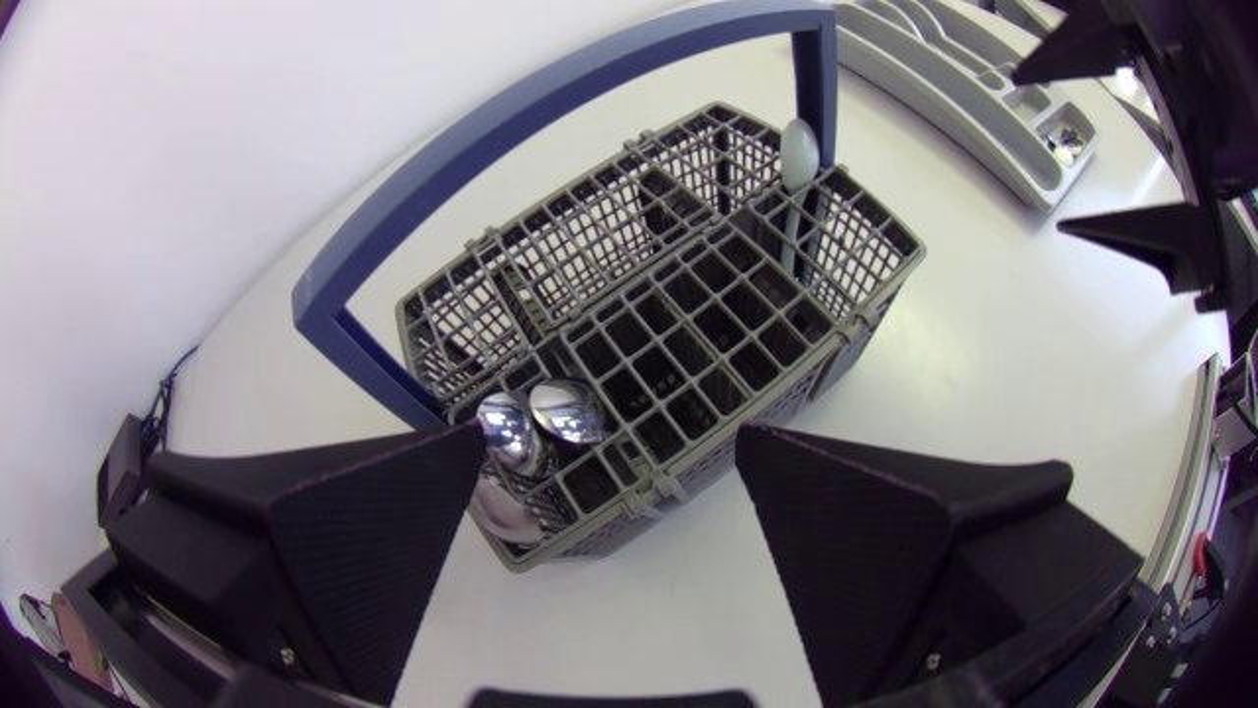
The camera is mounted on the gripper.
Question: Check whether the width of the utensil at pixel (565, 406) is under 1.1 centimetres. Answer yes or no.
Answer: No

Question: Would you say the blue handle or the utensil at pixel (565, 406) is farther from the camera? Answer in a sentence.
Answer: The farther one is the utensil.

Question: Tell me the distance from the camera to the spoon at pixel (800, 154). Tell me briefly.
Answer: Maybe 17.6 centimetres.

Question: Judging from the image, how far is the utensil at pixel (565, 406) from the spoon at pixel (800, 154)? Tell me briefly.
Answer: Straight line: 14.7 centimetres.

